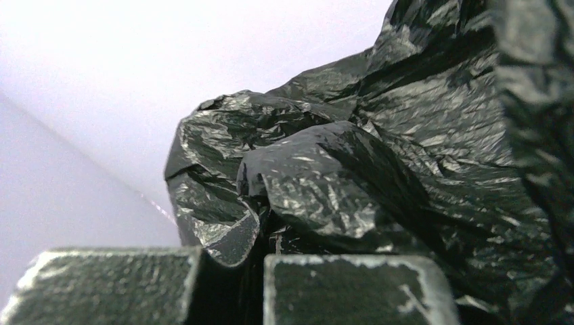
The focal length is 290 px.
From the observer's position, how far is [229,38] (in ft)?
1.77

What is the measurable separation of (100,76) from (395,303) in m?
0.65

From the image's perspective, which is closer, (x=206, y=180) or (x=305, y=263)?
(x=305, y=263)

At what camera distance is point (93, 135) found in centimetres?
61.1

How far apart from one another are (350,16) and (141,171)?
0.57 metres

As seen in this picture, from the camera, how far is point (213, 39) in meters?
0.54

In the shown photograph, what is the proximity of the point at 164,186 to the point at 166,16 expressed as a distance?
40.2cm

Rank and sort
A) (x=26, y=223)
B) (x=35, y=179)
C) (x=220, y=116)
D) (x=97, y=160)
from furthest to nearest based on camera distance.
(x=97, y=160) > (x=35, y=179) > (x=26, y=223) > (x=220, y=116)

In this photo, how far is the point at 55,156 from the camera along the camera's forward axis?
56.1 cm

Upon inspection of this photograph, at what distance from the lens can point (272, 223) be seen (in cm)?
10.0

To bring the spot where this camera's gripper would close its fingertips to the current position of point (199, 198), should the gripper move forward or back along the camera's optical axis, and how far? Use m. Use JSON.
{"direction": "forward", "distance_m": 0.035}

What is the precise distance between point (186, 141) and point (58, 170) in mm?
502

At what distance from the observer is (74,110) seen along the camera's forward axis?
0.57 metres

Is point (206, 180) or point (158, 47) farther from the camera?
point (158, 47)

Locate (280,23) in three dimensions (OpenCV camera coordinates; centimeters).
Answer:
(-1.0, -26.0, 53.7)

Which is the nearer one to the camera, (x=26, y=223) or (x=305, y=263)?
(x=305, y=263)

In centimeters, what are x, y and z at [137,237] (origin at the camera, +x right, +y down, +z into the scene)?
(-33.7, 16.6, 66.0)

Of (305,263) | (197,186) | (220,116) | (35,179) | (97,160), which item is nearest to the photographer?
(305,263)

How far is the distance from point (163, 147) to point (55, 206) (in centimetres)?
22.8

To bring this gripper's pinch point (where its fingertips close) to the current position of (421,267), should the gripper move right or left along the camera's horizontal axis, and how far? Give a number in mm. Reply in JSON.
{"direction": "right", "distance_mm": 21}

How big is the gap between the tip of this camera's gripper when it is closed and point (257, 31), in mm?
473

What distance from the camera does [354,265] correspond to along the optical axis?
3.3cm

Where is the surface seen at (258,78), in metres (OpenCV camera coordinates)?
(-0.057, -0.176, 0.598)

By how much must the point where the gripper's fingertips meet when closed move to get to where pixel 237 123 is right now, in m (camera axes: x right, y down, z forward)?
(-0.028, -0.046, 0.057)

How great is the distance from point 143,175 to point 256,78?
0.36 meters

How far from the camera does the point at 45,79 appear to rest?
0.53m

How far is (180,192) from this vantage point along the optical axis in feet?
0.63
